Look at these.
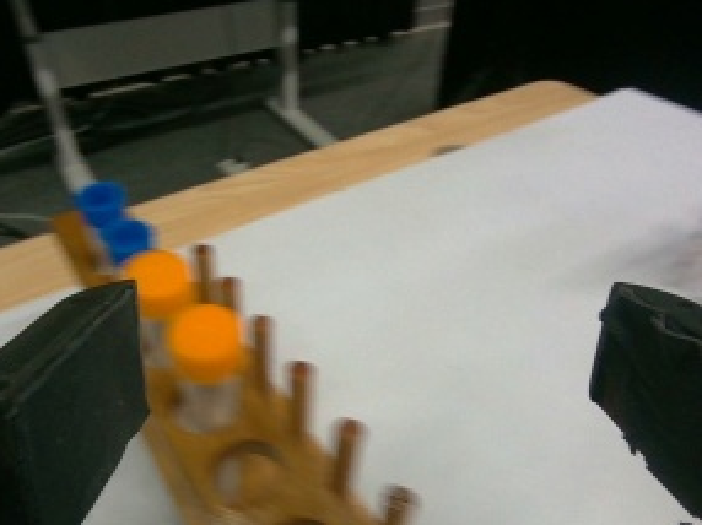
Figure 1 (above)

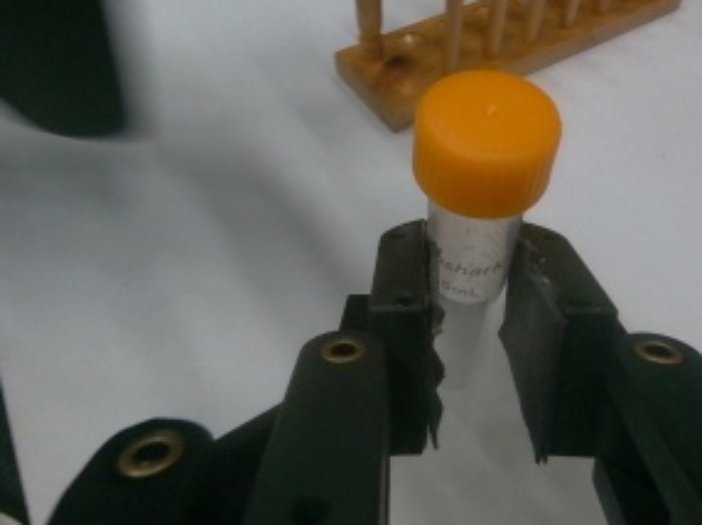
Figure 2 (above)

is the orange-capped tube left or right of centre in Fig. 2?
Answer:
right
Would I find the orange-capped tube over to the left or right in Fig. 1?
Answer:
left
